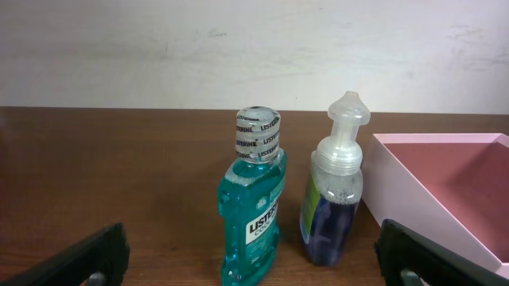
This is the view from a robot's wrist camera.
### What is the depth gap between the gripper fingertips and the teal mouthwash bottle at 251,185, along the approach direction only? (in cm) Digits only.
7.9

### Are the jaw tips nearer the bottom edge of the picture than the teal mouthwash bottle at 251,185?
yes

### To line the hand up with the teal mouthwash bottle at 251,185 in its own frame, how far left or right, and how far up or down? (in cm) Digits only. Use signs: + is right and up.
-0.2, -3.4

